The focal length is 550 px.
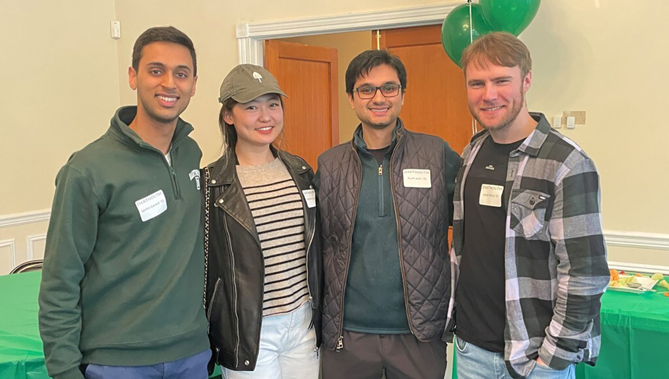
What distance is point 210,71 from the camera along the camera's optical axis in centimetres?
454

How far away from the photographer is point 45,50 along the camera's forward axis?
4.41 metres

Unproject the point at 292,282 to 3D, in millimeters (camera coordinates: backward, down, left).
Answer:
(-1829, 309, 140)

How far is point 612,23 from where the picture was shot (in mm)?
3229

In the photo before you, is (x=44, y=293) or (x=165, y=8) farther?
(x=165, y=8)

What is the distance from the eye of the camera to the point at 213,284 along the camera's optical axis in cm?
179

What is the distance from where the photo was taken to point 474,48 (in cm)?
162

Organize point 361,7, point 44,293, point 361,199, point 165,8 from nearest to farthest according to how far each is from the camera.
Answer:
1. point 44,293
2. point 361,199
3. point 361,7
4. point 165,8

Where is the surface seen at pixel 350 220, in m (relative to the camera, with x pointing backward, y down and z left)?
(-1.85, 0.11, -0.05)

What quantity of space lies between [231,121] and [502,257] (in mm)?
984

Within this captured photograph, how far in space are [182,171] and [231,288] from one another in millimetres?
418

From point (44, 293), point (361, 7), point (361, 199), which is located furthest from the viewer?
point (361, 7)

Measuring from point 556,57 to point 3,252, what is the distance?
417cm

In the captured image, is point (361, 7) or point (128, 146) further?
point (361, 7)

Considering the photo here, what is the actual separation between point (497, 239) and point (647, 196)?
7.17 ft

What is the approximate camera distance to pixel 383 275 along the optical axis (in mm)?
1830

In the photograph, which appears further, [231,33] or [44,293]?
[231,33]

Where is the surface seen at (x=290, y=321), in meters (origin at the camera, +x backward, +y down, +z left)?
(-1.81, 0.43, 0.14)

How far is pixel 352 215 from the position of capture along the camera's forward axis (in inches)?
72.7

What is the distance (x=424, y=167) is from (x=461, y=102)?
2.33 m

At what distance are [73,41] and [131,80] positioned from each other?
357 centimetres

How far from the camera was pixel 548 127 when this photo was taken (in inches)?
60.5

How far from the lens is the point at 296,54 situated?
15.5 feet
